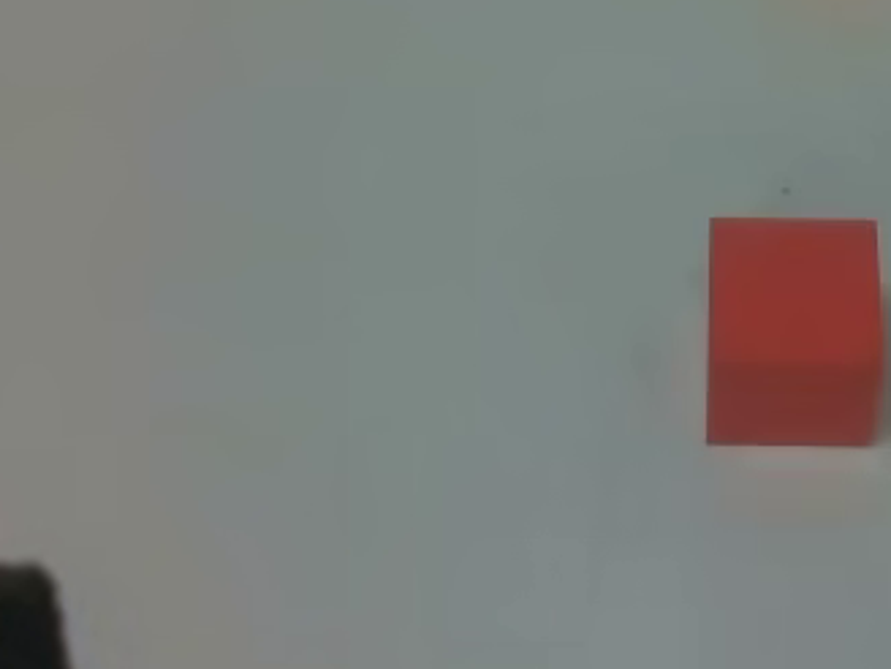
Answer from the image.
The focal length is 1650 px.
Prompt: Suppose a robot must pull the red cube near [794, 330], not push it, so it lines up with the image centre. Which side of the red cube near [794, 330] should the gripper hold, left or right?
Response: left

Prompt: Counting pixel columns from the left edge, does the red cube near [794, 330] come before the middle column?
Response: no

